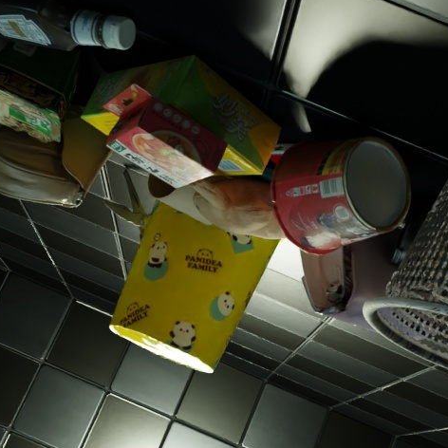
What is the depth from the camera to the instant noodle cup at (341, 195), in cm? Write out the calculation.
Opposite edges: (271, 195), (410, 195)
True size parallel to the image plane ~ 16.0 cm
Apparent size = 410 - 271 = 139 px
Focal length ~ 870 px
Distance = focal length * true size / apparent size = 870 * 16.0 / 139 = 100.1 cm
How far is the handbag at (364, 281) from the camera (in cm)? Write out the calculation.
Opposite edges: (300, 253), (404, 253)
True size parallel to the image plane ~ 13.6 cm
Apparent size = 404 - 300 = 104 px
Distance = focal length * true size / apparent size = 870 * 13.6 / 104 = 113.8 cm
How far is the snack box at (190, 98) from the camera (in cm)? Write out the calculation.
Opposite edges: (98, 80), (276, 142)
True size parallel to the image plane ~ 23.4 cm
Apparent size = sqrt((276 - 98)**2 + (142 - 80)**2) = 188 px
Distance = focal length * true size / apparent size = 870 * 23.4 / 188 = 108.3 cm
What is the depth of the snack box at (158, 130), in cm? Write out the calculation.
Opposite edges: (104, 106), (215, 173)
True size parallel to the image plane ~ 14.8 cm
Apparent size = sqrt((215 - 104)**2 + (173 - 106)**2) = 130 px
Distance = focal length * true size / apparent size = 870 * 14.8 / 130 = 99.0 cm
